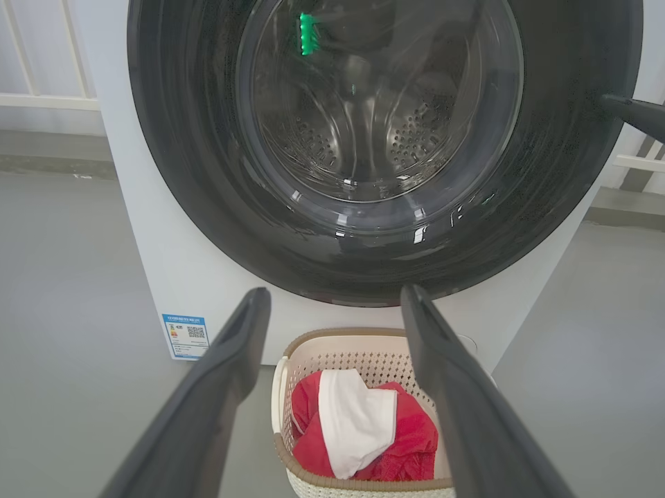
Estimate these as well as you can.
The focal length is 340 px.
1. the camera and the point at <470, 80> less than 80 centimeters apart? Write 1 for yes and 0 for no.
1
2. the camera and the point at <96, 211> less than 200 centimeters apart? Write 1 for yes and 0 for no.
1
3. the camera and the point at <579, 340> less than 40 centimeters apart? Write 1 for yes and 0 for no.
0
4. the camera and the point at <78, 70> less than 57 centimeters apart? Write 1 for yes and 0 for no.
0
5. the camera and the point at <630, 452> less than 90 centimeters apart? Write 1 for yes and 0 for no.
1
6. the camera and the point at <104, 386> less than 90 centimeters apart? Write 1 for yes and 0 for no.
1
